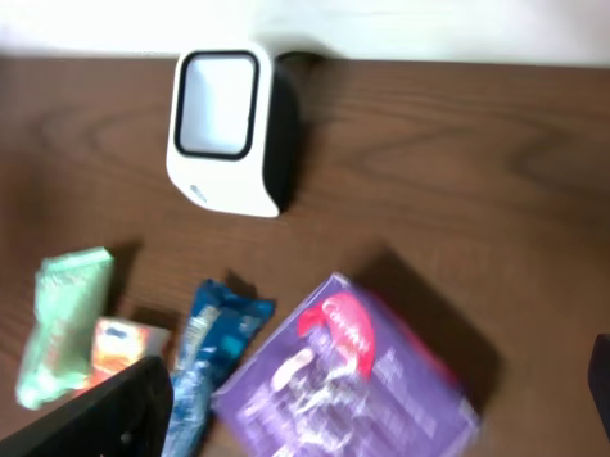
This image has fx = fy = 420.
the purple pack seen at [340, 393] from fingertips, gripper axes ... Left by 16mm; down by 112mm; forward by 104mm.
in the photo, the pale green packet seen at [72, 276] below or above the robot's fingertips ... Above.
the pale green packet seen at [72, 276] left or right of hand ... Left.
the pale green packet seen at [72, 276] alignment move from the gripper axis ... Left by 251mm; down by 110mm.
